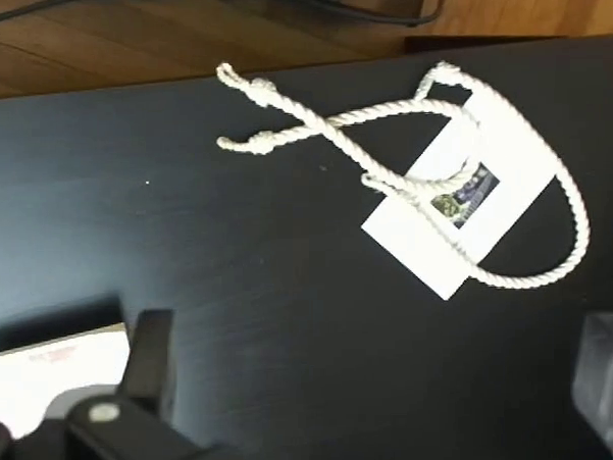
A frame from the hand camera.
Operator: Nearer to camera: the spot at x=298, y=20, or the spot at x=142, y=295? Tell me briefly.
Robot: The spot at x=142, y=295.
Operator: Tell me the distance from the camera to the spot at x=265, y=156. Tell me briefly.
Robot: Estimated at 70.0cm.
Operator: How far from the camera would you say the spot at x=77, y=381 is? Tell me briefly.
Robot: It's roughly 65.9cm from the lens.
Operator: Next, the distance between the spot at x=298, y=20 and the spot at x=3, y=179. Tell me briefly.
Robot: About 62.1cm apart.
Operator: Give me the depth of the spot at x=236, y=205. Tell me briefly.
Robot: Roughly 70.3cm.
